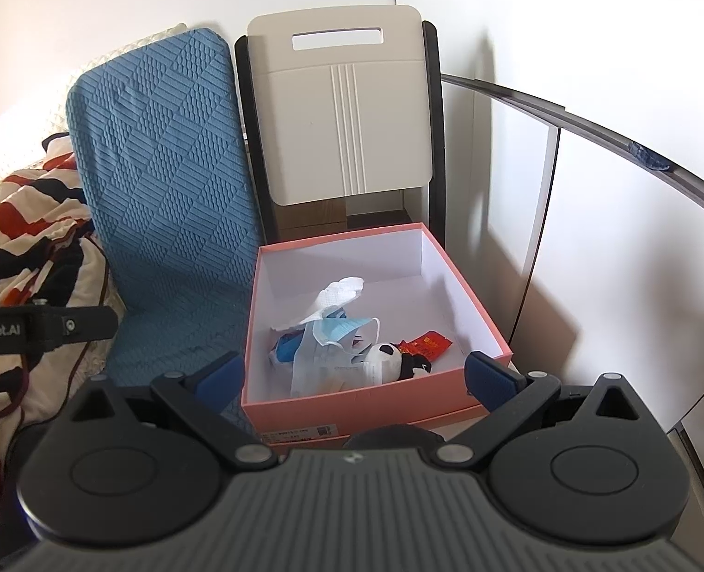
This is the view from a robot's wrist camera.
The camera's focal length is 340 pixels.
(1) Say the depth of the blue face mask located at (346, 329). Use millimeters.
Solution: 458 millimeters
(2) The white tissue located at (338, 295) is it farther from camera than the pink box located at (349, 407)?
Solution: yep
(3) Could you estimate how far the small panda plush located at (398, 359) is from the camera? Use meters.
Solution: 0.430 meters
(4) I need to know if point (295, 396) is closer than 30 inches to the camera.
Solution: yep
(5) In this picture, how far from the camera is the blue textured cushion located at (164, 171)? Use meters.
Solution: 0.533 meters
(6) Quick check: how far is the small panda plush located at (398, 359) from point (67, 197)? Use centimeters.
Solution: 96.9 centimeters
